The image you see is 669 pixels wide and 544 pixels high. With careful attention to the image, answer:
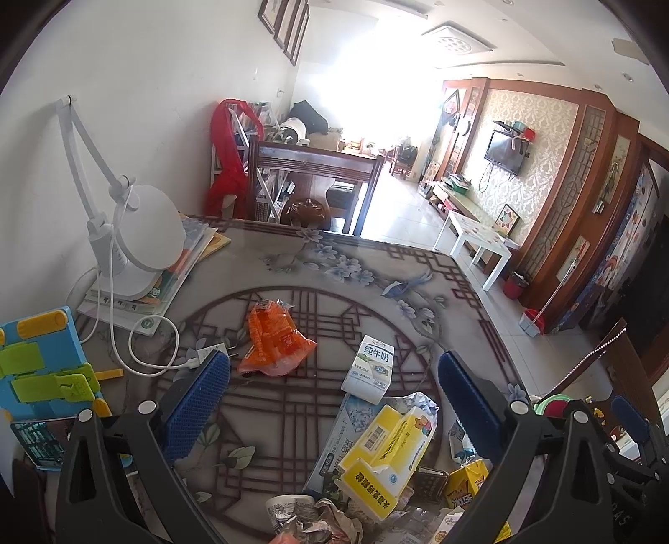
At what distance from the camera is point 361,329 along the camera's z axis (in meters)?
0.45

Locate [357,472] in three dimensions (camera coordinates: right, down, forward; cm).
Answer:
(2.0, 16.4, 17.7)

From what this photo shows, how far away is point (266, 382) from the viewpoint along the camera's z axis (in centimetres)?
32.9

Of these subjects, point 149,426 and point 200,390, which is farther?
point 200,390

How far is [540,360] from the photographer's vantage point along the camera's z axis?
154.0 cm

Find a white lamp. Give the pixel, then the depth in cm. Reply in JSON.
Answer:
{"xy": [142, 234], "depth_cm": 32.6}

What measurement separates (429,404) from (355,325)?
19.4 cm

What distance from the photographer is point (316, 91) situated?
9.358 feet

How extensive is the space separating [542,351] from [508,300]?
639mm

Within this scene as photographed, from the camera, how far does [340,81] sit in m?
2.77

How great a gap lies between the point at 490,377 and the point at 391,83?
16.968ft

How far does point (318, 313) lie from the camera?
45.3 centimetres

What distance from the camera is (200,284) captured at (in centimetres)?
44.0

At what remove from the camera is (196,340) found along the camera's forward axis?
13.73 inches

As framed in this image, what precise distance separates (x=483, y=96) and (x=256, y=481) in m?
4.57

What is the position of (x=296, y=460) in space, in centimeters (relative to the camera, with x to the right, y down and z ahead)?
(-4.6, 21.4, 25.3)

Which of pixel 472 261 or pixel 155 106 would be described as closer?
pixel 155 106

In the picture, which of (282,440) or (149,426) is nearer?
(149,426)
